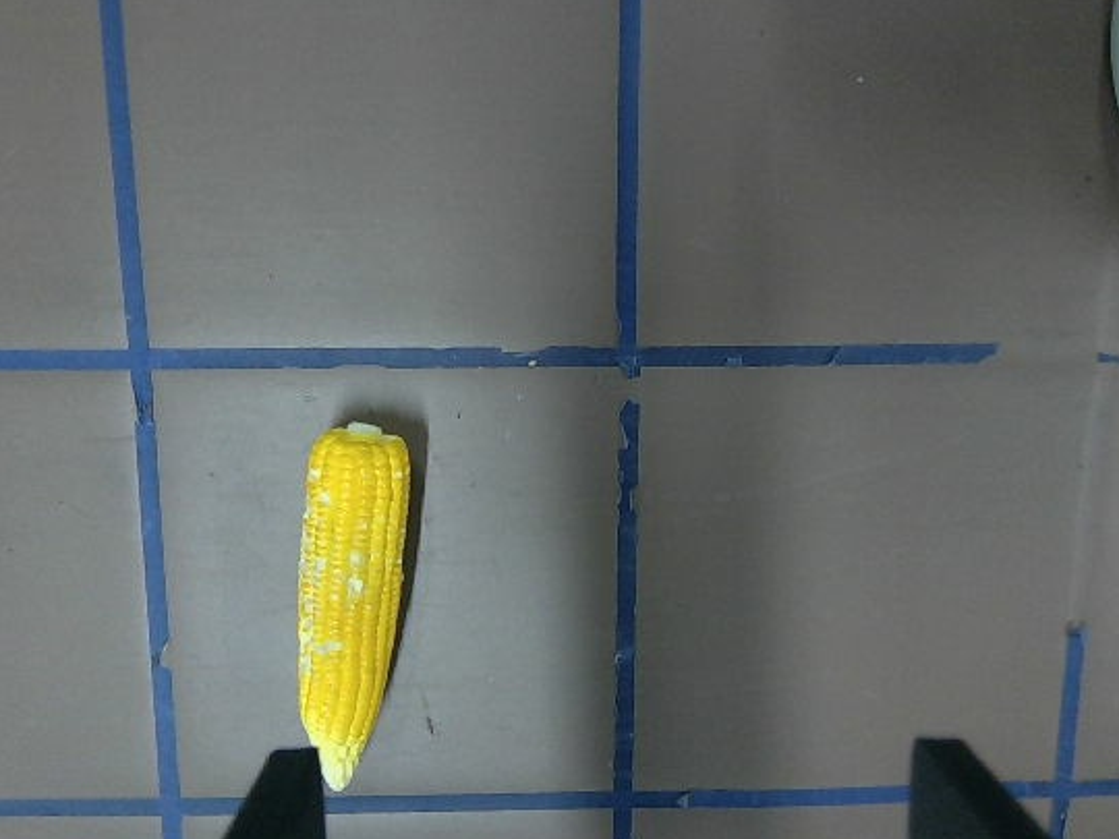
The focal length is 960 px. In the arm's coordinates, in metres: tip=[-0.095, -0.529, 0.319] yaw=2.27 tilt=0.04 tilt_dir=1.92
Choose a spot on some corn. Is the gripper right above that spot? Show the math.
Corn: at (351, 562)
Where the gripper would land: (541, 456)
Error right in the image ≈ -0.089 m
Error up in the image ≈ -0.039 m
Image right, in the arm's axes = (cos(yaw), sin(yaw)) = (cos(2.27), sin(2.27)) = (-0.644, 0.765)
Image up, in the arm's axes = (-sin(yaw), cos(yaw)) = (-0.765, -0.644)
Move = error right × image right + error up × image up = -0.089 × (-0.644, 0.765) + (-0.039) × (-0.765, -0.644) = (0.087, -0.043) m
Goal = tip + move = (-0.095, -0.529) + (0.087, -0.043) = (-0.008, -0.572) m
Distance to move = √(0.087² + (-0.043)²) = 0.097 m
Lined up (within 0.02 m)? 0.097 ≥ 0.02, so no
